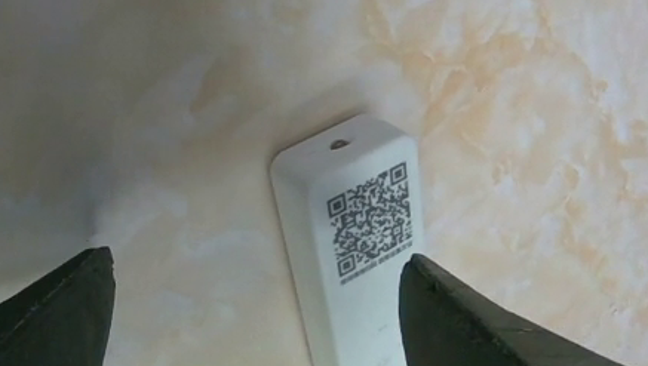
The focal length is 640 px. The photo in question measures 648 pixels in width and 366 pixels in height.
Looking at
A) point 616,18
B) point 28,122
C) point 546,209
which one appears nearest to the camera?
point 28,122

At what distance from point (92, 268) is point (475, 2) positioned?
0.429 feet

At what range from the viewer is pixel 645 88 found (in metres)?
0.262

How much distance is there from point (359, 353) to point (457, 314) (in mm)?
88

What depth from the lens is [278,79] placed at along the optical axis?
162 millimetres

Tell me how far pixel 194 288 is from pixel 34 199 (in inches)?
2.08

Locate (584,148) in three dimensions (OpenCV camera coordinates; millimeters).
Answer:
(98, -13, 256)

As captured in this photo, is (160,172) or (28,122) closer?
(28,122)

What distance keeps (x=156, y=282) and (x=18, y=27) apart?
0.074m

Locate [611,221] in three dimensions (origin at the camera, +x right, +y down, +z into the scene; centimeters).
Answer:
(12.3, 1.7, 29.1)

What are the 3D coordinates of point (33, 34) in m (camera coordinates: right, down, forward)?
(-0.059, -0.030, 0.123)

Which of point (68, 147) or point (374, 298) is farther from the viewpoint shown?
point (374, 298)

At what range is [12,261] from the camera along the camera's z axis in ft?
0.456

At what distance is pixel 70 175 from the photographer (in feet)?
0.457

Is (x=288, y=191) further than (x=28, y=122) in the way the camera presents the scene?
Yes

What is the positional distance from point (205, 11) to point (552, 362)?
101mm

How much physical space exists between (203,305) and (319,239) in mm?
41

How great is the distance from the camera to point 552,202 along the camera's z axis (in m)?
0.258

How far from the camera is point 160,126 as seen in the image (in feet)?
0.485

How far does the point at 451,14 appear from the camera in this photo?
0.615ft

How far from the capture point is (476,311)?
0.109 meters

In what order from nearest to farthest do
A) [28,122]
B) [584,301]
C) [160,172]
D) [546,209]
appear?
[28,122] → [160,172] → [546,209] → [584,301]

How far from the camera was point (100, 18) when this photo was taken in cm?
13.0
